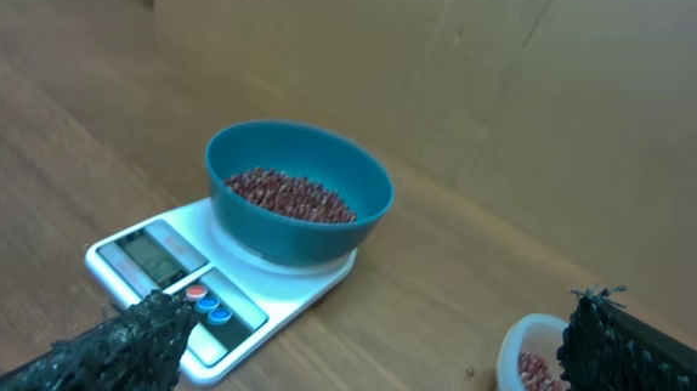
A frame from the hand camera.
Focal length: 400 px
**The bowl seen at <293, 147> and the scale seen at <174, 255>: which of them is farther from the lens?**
Of the pair the bowl seen at <293, 147> and the scale seen at <174, 255>, the one farther out is the bowl.

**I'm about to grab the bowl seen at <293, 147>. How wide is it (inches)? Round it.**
Measured across, the bowl seen at <293, 147> comes to 6 inches.

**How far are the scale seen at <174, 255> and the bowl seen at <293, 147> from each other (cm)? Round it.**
In the real scene, the scale seen at <174, 255> and the bowl seen at <293, 147> are separated by 16 centimetres, point to point.

